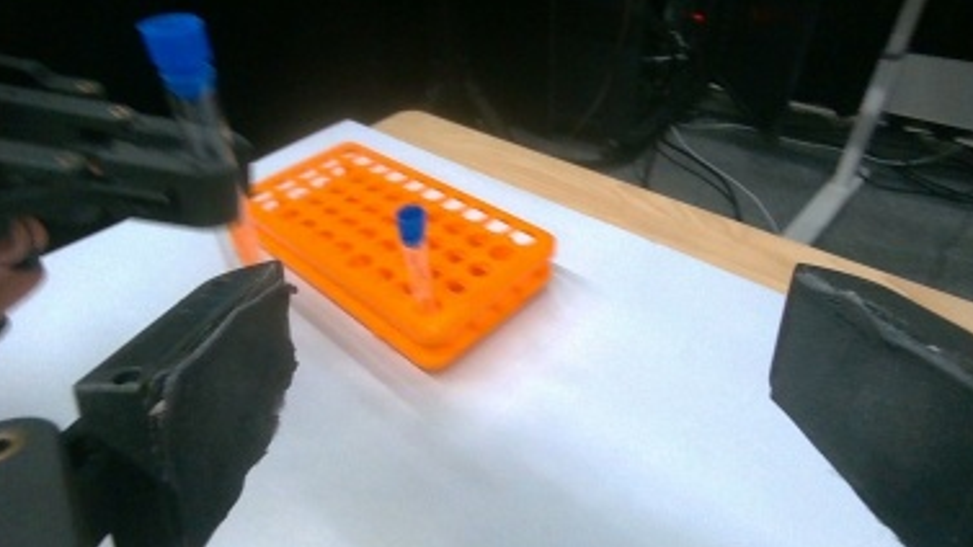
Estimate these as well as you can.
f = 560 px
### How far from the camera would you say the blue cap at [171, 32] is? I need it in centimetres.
15.5 cm from the camera.

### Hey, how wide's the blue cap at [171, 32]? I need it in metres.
I'd say 0.016 m.

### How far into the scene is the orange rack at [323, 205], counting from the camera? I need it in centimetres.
Approximately 43.9 cm.

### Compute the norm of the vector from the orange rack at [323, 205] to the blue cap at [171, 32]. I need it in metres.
roughly 0.286 m

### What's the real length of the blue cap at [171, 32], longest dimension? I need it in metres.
Estimated 0.025 m.

